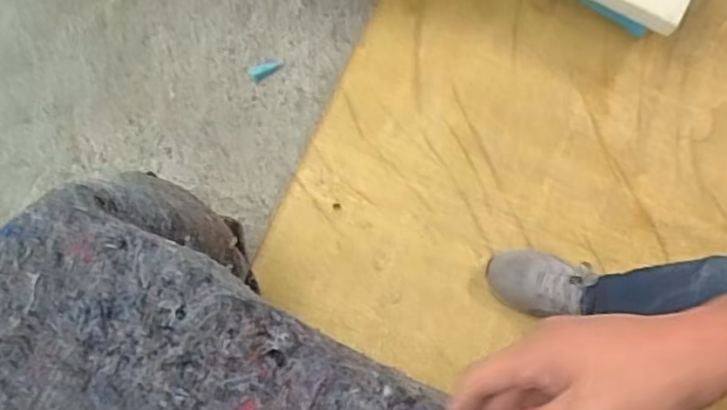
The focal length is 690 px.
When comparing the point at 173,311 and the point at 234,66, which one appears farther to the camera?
the point at 234,66

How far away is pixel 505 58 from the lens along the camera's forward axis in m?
1.246

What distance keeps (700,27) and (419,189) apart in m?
0.589

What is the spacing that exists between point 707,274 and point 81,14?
110.8 cm

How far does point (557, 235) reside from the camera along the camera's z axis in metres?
1.163

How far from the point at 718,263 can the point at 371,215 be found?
552 mm

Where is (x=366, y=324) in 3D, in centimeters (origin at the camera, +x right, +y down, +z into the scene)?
(0.5, 19.7, 113.1)

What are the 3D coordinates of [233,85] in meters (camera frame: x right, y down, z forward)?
(-0.234, -0.215, 1.238)

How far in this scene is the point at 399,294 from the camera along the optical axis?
3.749ft

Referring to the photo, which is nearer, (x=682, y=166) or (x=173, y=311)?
(x=173, y=311)

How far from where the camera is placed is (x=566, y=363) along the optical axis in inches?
14.82

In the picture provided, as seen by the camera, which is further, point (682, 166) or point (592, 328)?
point (682, 166)

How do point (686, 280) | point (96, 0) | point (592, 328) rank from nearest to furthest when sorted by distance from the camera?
point (592, 328)
point (686, 280)
point (96, 0)

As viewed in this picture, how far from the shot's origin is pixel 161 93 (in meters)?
1.224

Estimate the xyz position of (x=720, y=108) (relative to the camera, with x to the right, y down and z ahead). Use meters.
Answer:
(0.627, -0.169, 1.210)

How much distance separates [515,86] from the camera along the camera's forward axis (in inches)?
48.72

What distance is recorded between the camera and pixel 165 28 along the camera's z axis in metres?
1.256

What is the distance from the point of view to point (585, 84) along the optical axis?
1.227 m

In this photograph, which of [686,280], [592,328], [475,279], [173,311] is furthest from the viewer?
[475,279]

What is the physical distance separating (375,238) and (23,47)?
716 millimetres

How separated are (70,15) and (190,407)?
0.991 m

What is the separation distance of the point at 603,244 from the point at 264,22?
72.3 cm

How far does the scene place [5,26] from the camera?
4.054 ft
